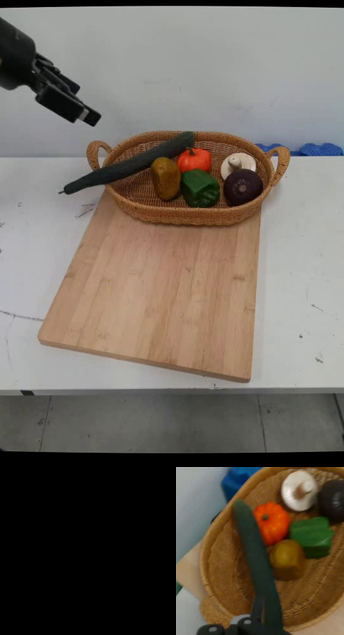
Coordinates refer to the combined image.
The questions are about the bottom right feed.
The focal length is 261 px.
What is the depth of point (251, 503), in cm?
53.8
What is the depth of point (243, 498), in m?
0.526
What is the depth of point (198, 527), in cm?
73.2
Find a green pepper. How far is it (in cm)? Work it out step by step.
Position in the image: (313, 535)
Endpoints: (308, 519), (316, 558)
Apparent span = √((316 − 308)² + (558 − 519)²) = 40 px
Real span ≈ 7.6 cm
Distance from the camera = focal length × real span ÷ apparent span = 261 × 7.6 ÷ 40 = 49.6 cm
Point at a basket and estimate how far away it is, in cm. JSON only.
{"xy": [226, 579], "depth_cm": 49.3}
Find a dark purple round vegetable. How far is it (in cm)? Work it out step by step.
Position in the image: (337, 499)
Endpoints: (337, 479), (337, 522)
Apparent span = 522 − 479 = 43 px
Real span ≈ 7.9 cm
Distance from the camera = focal length × real span ÷ apparent span = 261 × 7.9 ÷ 43 = 48.0 cm
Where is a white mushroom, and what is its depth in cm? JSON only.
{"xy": [298, 488], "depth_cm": 50.8}
